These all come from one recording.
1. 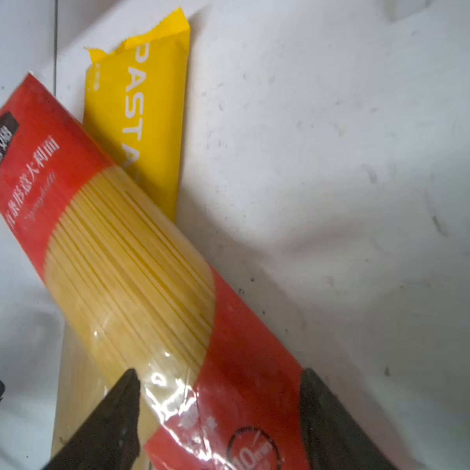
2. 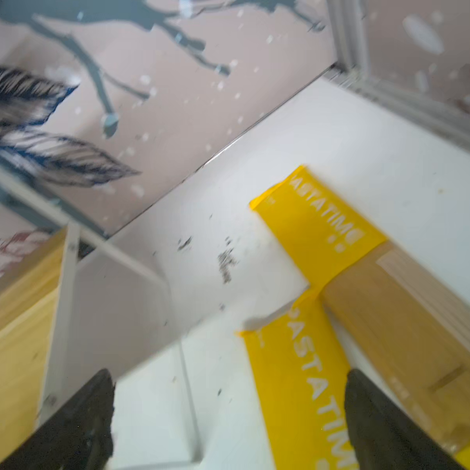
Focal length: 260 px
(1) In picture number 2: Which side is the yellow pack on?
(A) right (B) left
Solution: (A)
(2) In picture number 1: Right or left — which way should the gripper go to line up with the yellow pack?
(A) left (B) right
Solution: (A)
